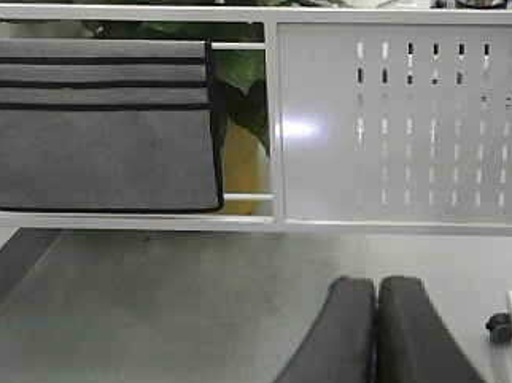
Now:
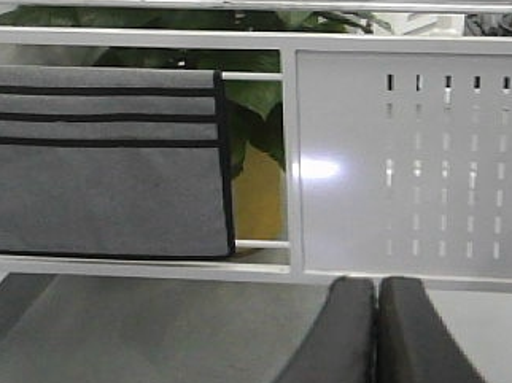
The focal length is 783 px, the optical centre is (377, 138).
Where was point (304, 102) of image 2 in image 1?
[285, 68]
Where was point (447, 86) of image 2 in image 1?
[410, 53]
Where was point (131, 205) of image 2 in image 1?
[130, 164]
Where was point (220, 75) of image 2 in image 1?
[210, 45]
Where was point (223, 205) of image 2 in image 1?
[213, 162]
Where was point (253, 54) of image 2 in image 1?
[239, 26]
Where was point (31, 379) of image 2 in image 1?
[30, 336]
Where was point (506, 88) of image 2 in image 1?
[461, 53]
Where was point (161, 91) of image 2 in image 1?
[157, 60]
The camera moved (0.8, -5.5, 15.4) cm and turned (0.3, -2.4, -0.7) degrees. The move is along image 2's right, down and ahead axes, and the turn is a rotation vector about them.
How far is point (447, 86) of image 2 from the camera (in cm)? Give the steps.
Same point in image 1: (410, 53)
Lens distortion: small
With the camera's turn undone = (410, 53) rotated by (-0.3, 2.4, 0.7) degrees = (444, 58)
Parallax in y = 58 - 86 = -28 px
Pixels from centre = 58 - 138 = -80 px
Depth = (focal length * move down - pixels from centre * move ahead) / parallax = (783 * (-5.5) - (-80) * 15.4) / (-28) = (-4306.5 - (-1232)) / (-28) = -3074.5 / (-28) = 109.8 cm
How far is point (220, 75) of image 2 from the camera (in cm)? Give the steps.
Same point in image 1: (210, 45)
Lens distortion: small
With the camera's turn undone = (210, 45) rotated by (-0.3, 2.4, 0.7) degrees = (245, 48)
Parallax in y = 48 - 75 = -27 px
Pixels from centre = 48 - 138 = -90 px
Depth = (focal length * move down - pixels from centre * move ahead) / parallax = (783 * (-5.5) - (-90) * 15.4) / (-27) = (-4306.5 - (-1386)) / (-27) = -2920.5 / (-27) = 108.2 cm
